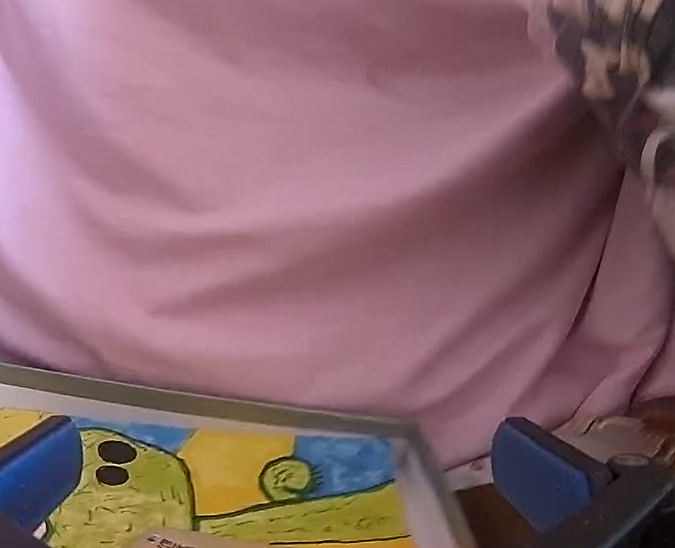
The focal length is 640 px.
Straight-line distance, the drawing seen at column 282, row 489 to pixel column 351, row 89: 28.7 cm.
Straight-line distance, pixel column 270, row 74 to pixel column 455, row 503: 31.9 cm.
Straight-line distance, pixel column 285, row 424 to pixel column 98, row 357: 13.2 cm.
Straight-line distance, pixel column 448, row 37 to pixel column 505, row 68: 5.1 cm.
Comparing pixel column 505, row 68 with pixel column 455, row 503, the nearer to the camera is pixel column 455, row 503.
